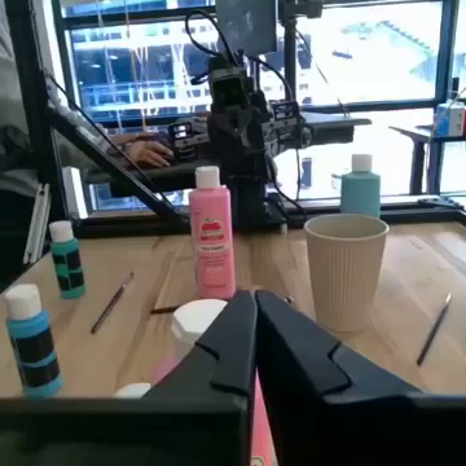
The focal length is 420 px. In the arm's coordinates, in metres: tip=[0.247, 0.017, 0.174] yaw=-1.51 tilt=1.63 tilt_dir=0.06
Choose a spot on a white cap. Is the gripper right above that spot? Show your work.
White cap: pixel (23, 303)
Where the gripper would land: below the image
Gap right in the image ~ -0.181 m
Gap up in the image ~ 0.212 m
Image right, in the arm's axes = (cos(yaw), sin(yaw)) = (cos(-1.51), sin(-1.51)) = (0.061, -0.998)
Image up, in the arm's axes = (-sin(yaw), cos(yaw)) = (0.998, 0.061)
Move = gap right * image right + gap up * image up = -0.181 * (0.061, -0.998) + 0.212 * (0.998, 0.061) = (0.201, 0.194) m
Target = tip + move = (0.247, 0.017) + (0.201, 0.194) = (0.448, 0.211) m
Length of the move = sqrt(0.201**2 + 0.194**2) = 0.279 m
Lined up (within 0.02 m)? 0.279 >= 0.02, so no
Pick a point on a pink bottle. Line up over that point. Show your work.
Pink bottle: pixel (210, 194)
Where the gripper would land: below the image
Gap right in the image ~ -0.027 m
Gap up in the image ~ 0.371 m
Image right, in the arm's axes = (cos(yaw), sin(yaw)) = (cos(-1.51), sin(-1.51)) = (0.061, -0.998)
Image up, in the arm's axes = (-sin(yaw), cos(yaw)) = (0.998, 0.061)
Move = gap right * image right + gap up * image up = -0.027 * (0.061, -0.998) + 0.371 * (0.998, 0.061) = (0.369, 0.050) m
Target = tip + move = (0.247, 0.017) + (0.369, 0.050) = (0.616, 0.067) m
Length of the move = sqrt(0.369**2 + 0.050**2) = 0.372 m
Already lined up (within 0.02 m)? 0.372 >= 0.02, so no
